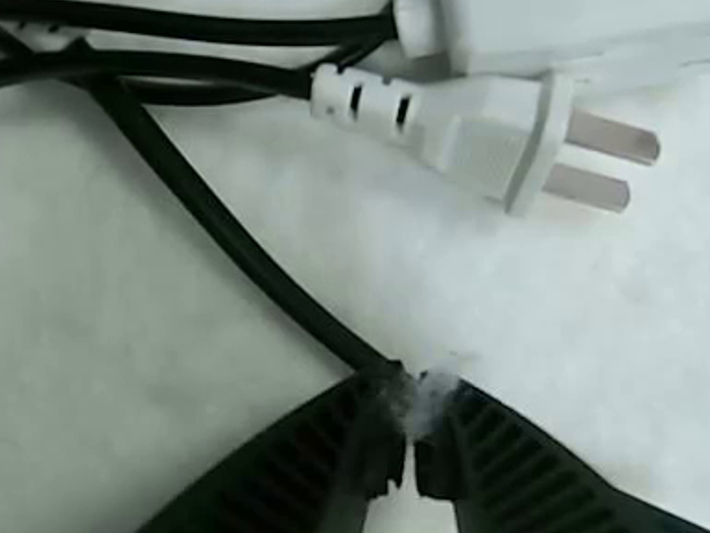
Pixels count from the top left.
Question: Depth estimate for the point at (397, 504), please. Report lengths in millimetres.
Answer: Around 136 millimeters

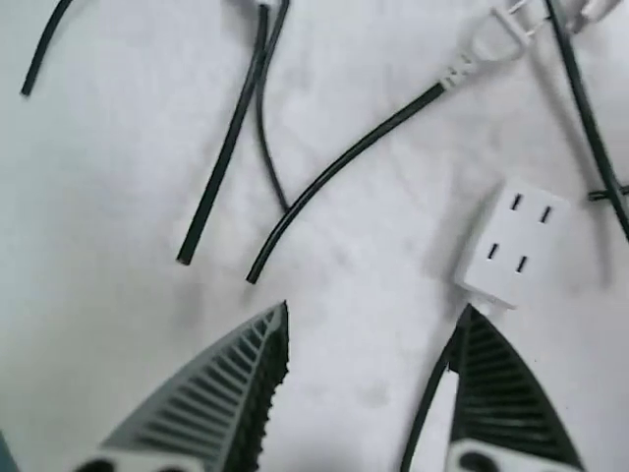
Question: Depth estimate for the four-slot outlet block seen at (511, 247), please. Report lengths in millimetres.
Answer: Around 182 millimeters

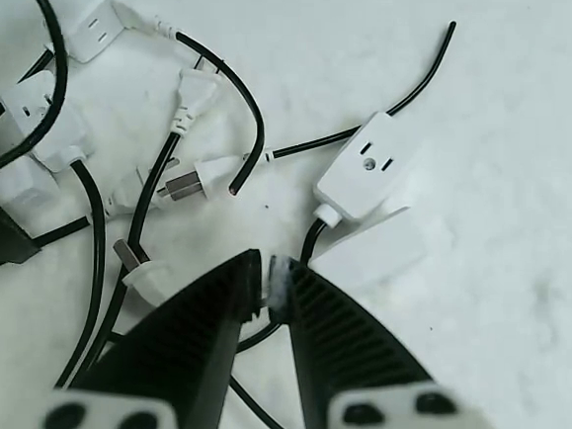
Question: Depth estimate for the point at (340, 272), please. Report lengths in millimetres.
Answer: Around 196 millimeters

